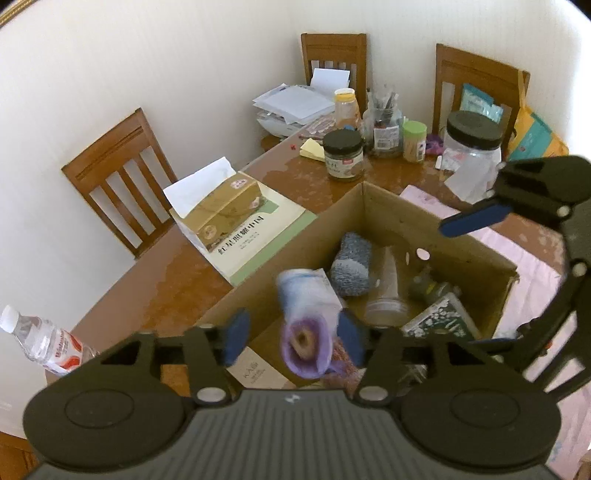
Tell me the distance between the camera and the spot at <315, 51>. Answer in centimetres. Digits only. -> 112.9
If you measured from the camera, how much farther would the spot at <338, 82> be than the spot at <242, 250>, in centimetres? Digits only. -> 72.2
the depth at the spot at <192, 360>, in centimetres? Digits only. -> 7.8
Is the spot at <144, 80> nearer to the camera than the spot at <337, 17>, or the other way round? -> spot at <144, 80>
How far would I have to move to get from the spot at <144, 80> to the spot at <361, 309> in a straight line, in centimetres? Digits only. -> 108.9
What's the distance to the spot at <361, 309> from the camera position, in centimetres? Digits only. -> 33.6
